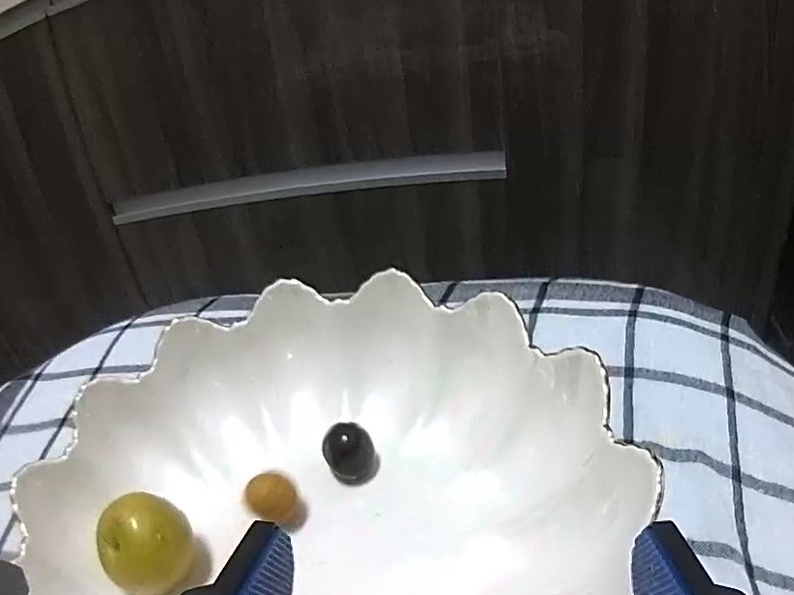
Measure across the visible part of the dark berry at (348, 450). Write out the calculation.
Physical size ≈ 3.4 cm
Endpoints: (335, 424), (365, 483)
Size in pixels = sqrt((365 - 335)^2 + (483 - 424)^2) = 66 px
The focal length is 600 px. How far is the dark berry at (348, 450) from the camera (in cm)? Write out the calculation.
Depth = focal length * physical size / size in pixels = 600 * 3.4 / 66 = 30.9 cm
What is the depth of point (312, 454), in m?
0.309
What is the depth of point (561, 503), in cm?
24.7
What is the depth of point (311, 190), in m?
0.759
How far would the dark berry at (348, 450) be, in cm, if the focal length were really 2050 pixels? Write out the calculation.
Depth = focal length * physical size / size in pixels = 2050 * 3.4 / 66 = 105.6 cm
